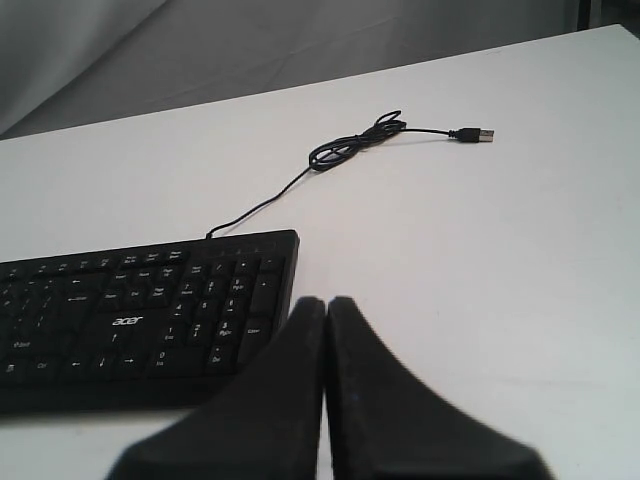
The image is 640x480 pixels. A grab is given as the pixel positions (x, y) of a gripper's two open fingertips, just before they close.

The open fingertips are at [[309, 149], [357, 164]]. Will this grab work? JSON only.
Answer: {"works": true}

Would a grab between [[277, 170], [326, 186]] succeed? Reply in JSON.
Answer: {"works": false, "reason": "slips"}

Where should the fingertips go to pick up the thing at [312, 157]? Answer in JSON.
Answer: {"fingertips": [[354, 130], [389, 142]]}

